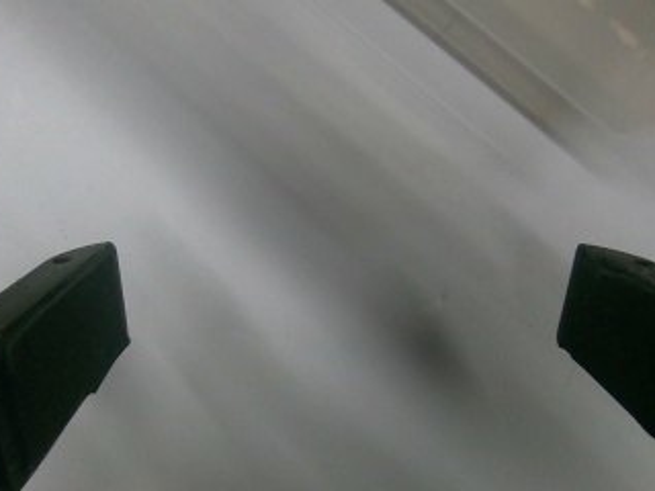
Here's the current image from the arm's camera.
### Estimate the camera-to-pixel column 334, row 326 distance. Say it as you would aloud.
One hundred nineteen millimetres.

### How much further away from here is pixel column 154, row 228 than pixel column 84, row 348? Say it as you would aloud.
Forty-five millimetres.

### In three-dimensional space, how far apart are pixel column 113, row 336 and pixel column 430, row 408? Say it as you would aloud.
Eighty millimetres.

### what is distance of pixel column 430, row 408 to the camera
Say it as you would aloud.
One hundred eighteen millimetres.

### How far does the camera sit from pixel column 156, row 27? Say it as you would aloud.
One hundred thirty millimetres.

